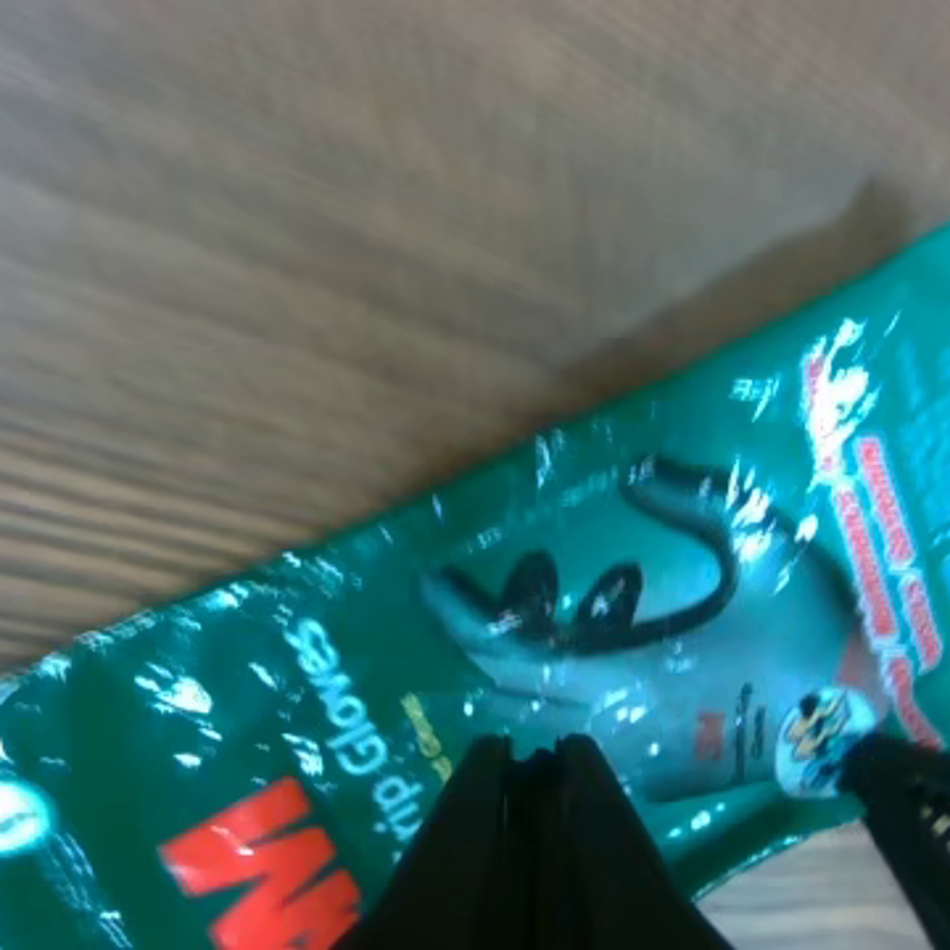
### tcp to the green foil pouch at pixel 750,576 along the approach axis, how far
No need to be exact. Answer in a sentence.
Depth-wise, along the approach, the green foil pouch at pixel 750,576 lies in front of the fingers by 0.10 m.

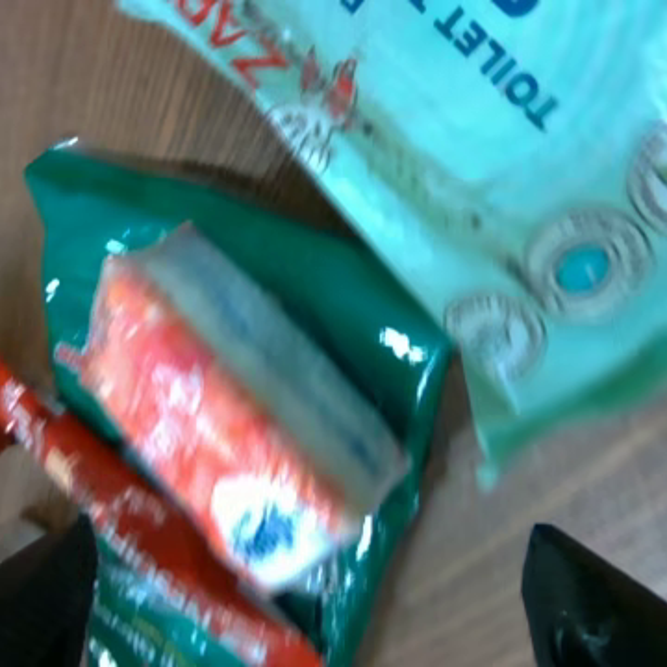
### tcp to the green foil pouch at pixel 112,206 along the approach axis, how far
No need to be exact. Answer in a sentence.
Depth-wise, along the approach, the green foil pouch at pixel 112,206 lies in front of the fingers by 0.08 m.

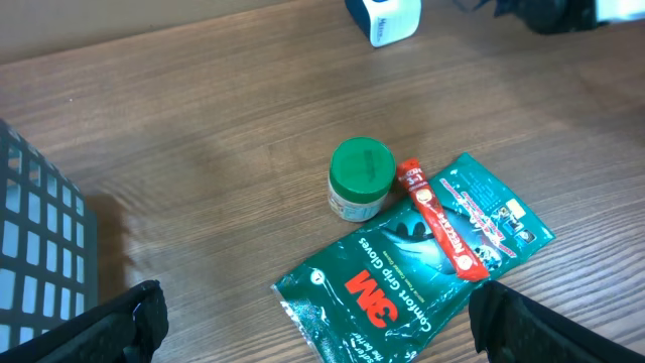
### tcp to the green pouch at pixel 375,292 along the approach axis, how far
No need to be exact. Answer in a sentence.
Depth-wise, along the approach, the green pouch at pixel 375,292 lies in front of the fingers by 0.18 m.

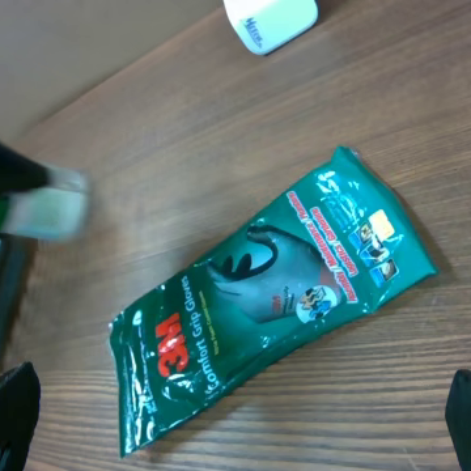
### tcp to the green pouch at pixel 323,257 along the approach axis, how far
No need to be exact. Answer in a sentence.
Depth-wise, along the approach, the green pouch at pixel 323,257 lies in front of the fingers by 0.21 m.

